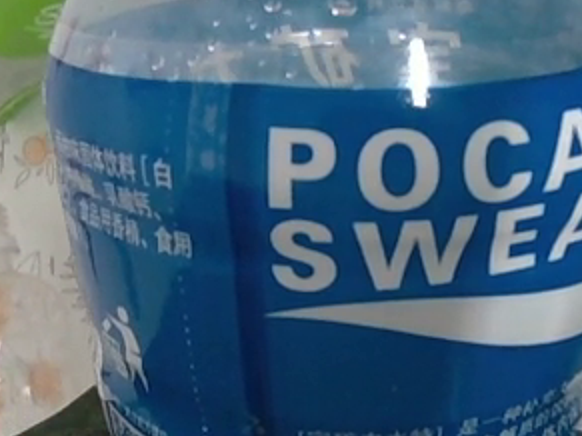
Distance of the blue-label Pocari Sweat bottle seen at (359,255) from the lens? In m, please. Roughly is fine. Somewhere near 0.06 m.
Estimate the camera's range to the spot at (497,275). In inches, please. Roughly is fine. 2 in or so.
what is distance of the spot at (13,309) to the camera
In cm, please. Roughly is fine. Roughly 35 cm.
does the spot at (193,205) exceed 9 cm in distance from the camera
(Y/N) N
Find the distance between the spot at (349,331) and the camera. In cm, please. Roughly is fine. Approximately 6 cm.
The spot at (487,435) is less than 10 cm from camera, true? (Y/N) Y
